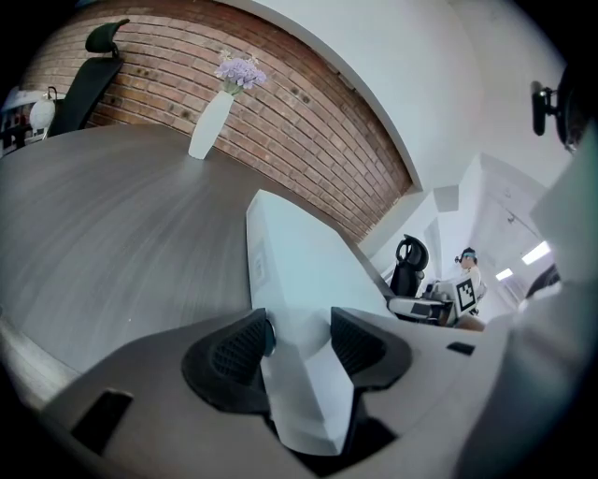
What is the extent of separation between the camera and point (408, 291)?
1.830ft

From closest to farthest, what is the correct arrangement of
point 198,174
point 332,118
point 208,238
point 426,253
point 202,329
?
point 202,329 < point 208,238 < point 198,174 < point 426,253 < point 332,118

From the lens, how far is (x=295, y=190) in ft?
2.72

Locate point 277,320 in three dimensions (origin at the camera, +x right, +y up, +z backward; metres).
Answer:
(-0.016, -0.061, -0.097)

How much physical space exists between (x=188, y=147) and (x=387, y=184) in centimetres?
124.7

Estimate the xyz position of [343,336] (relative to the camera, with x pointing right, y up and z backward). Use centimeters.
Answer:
(2.8, -6.1, -7.6)

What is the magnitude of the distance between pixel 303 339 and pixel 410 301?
0.22 metres

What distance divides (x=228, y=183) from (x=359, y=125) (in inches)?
32.19

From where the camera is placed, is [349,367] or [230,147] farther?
[230,147]

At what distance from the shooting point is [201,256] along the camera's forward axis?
0.15 meters

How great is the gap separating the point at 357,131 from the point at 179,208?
0.94m

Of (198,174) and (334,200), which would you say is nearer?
(198,174)

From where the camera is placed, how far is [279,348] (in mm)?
86

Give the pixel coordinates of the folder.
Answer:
[299, 263]

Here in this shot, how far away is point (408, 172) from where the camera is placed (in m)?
0.88

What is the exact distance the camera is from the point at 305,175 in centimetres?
78.6

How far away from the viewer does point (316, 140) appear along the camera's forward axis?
2.222 ft

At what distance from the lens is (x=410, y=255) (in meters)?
0.69
